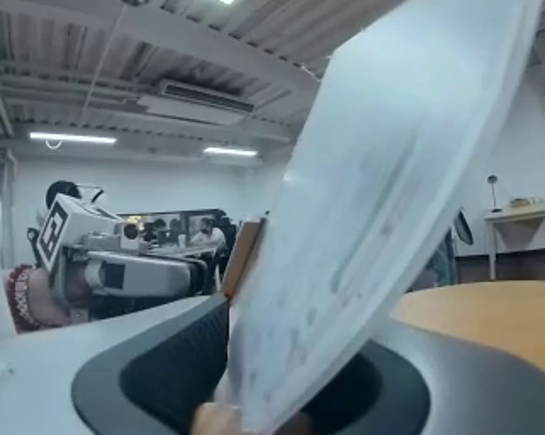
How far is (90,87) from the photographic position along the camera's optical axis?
86.87 inches

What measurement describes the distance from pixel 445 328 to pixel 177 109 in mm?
3701

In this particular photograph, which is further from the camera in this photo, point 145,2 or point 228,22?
point 228,22

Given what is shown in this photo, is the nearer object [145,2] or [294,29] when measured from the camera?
[145,2]

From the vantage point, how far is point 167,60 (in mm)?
2594

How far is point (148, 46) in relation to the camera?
2.265 meters

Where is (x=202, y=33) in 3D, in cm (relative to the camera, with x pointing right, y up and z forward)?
(-68.8, 180.3, 207.8)

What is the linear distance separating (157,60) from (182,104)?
2.289ft

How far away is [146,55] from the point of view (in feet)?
7.854

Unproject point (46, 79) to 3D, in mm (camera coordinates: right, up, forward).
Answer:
(-2839, 1625, 2244)

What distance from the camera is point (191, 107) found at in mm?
3298

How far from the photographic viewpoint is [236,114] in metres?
3.773

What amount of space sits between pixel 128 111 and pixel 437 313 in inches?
154.48

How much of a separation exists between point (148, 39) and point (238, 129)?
2.997 meters

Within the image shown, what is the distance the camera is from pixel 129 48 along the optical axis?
2.227m

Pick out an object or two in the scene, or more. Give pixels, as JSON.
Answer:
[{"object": "card", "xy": [399, 172]}]

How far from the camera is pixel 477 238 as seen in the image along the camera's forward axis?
136.07 inches

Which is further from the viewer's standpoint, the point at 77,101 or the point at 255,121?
the point at 255,121
